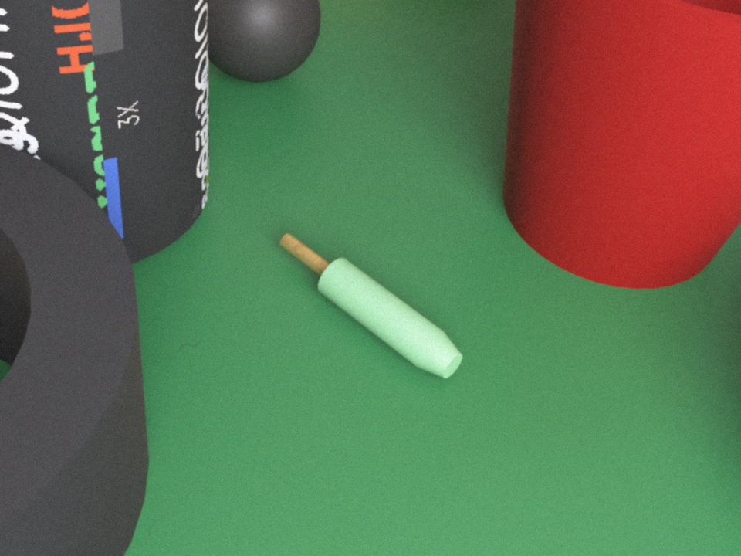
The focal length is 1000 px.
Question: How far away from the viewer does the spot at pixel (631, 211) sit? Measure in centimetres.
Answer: The spot at pixel (631, 211) sits 24.7 cm from the camera.

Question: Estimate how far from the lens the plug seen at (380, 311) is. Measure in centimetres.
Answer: The camera is separated from the plug seen at (380, 311) by 24.2 cm.

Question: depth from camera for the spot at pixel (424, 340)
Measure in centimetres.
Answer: The spot at pixel (424, 340) sits 23.6 cm from the camera.

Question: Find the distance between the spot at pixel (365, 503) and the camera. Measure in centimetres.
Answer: Relative to the camera, the spot at pixel (365, 503) sits at a depth of 21.4 cm.

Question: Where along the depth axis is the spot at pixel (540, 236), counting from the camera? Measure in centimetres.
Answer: The spot at pixel (540, 236) has a depth from the camera of 27.2 cm.

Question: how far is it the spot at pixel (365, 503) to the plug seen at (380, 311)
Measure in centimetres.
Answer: The Euclidean distance from the spot at pixel (365, 503) to the plug seen at (380, 311) measures 4.9 cm.

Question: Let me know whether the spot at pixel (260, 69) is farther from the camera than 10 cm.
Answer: Yes

